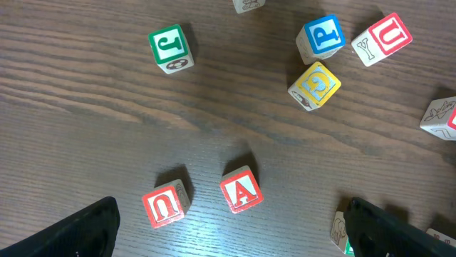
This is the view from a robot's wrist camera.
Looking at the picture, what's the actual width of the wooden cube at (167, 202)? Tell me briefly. The wooden cube at (167, 202) is roughly 37 millimeters across.
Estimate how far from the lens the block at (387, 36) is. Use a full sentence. In this image, the depth of the block at (387, 36) is roughly 201 millimeters.
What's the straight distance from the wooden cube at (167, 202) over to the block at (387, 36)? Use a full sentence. The vector from the wooden cube at (167, 202) to the block at (387, 36) has a length of 240 millimeters.
